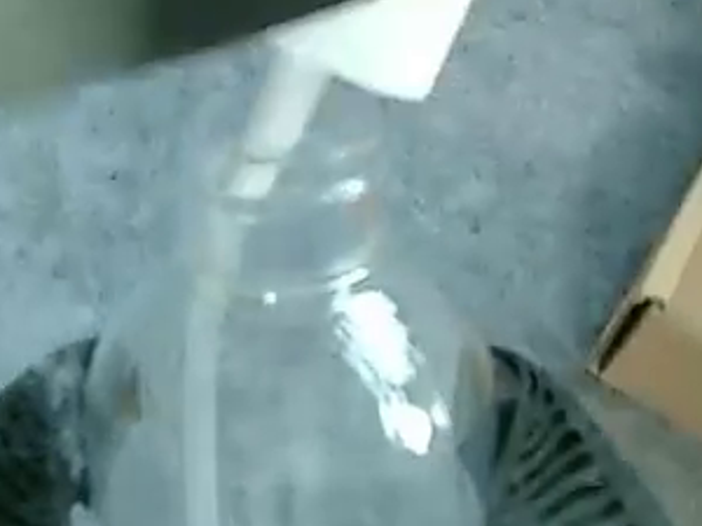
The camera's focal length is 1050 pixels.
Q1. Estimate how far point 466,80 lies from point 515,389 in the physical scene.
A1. approx. 173mm

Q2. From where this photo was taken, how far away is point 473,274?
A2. approx. 252mm

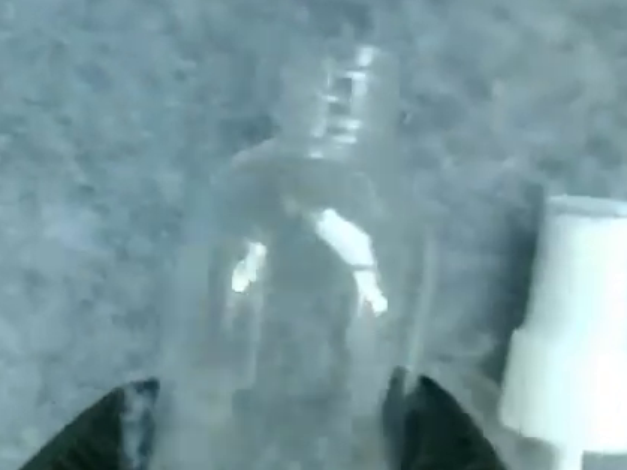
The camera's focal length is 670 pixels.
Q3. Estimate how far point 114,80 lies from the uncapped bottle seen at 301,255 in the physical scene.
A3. approx. 49mm

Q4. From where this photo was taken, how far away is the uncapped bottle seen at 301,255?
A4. approx. 121mm

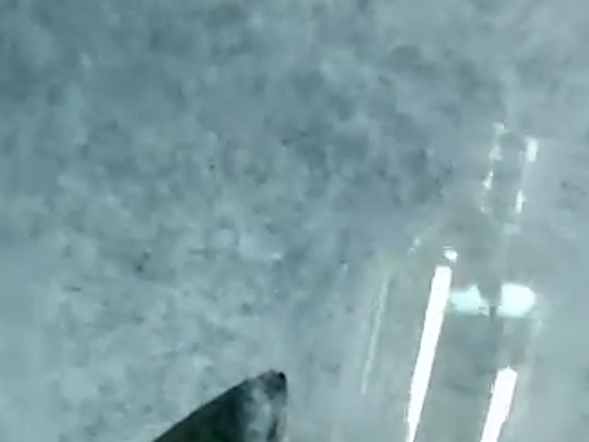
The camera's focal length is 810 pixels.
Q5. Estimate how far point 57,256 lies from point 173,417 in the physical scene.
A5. approx. 41mm

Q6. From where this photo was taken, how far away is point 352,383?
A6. approx. 169mm

